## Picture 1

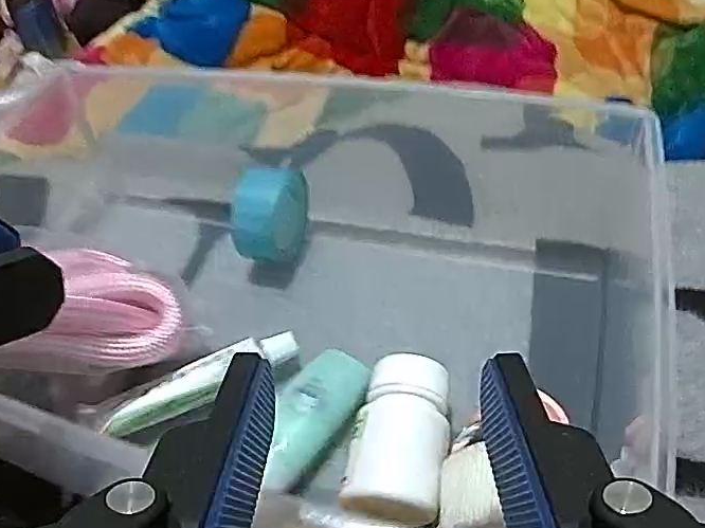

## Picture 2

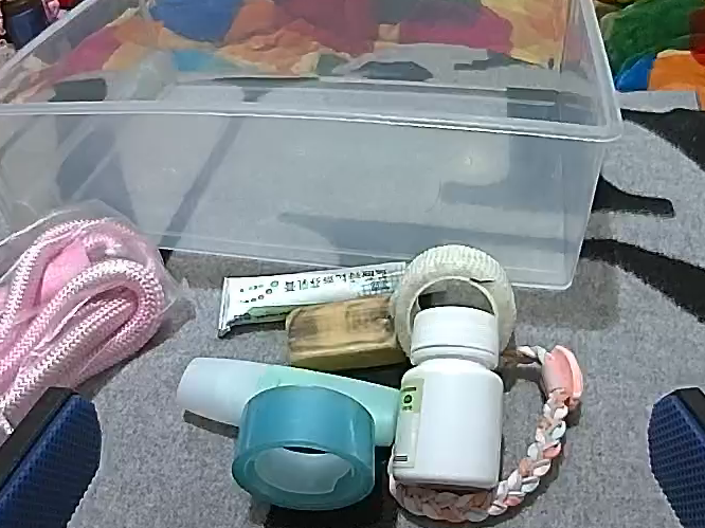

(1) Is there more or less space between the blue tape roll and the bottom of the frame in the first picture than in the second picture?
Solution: more
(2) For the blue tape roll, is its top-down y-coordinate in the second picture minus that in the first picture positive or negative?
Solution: positive
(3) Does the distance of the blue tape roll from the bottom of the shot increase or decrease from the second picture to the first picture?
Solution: increase
